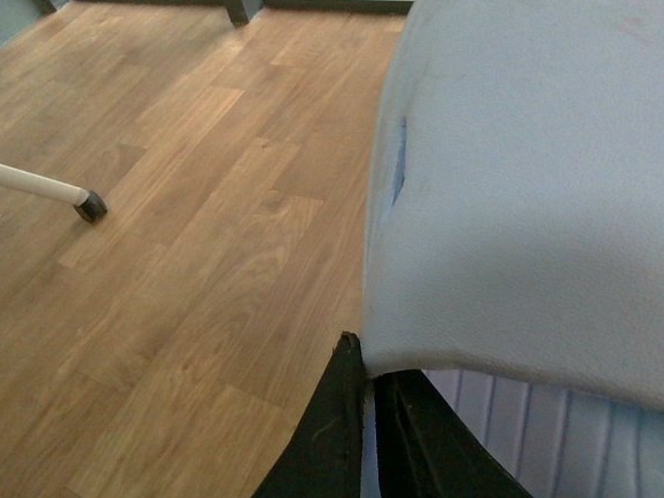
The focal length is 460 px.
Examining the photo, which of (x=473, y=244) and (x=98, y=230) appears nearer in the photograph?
(x=473, y=244)

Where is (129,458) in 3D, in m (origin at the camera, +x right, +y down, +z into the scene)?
(-0.254, 0.261, 0.562)

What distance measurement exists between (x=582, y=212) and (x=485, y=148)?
0.02m

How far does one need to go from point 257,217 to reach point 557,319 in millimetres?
714

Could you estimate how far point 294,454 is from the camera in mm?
64

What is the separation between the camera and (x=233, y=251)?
727mm

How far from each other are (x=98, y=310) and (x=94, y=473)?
0.25 metres

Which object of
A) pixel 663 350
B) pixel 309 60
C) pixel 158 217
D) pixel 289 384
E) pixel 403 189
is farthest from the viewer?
pixel 309 60

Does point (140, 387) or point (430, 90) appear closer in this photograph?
point (430, 90)

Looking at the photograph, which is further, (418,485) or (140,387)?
(140,387)

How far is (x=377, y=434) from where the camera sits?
8.0cm

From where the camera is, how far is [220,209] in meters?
0.79

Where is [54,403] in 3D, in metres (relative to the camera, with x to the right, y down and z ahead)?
(-0.388, 0.216, 0.627)

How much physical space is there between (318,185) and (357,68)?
339mm

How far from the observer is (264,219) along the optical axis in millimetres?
755

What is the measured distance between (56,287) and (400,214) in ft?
2.71

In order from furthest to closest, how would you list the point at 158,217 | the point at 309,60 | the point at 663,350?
the point at 309,60, the point at 158,217, the point at 663,350

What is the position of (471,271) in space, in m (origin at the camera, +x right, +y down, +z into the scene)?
(0.022, 0.004, 0.073)

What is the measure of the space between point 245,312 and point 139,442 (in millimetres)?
212

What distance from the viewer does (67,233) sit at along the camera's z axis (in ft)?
2.71

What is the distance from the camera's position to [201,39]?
1181 mm

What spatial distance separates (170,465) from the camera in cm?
54.7

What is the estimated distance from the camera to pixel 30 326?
2.351ft
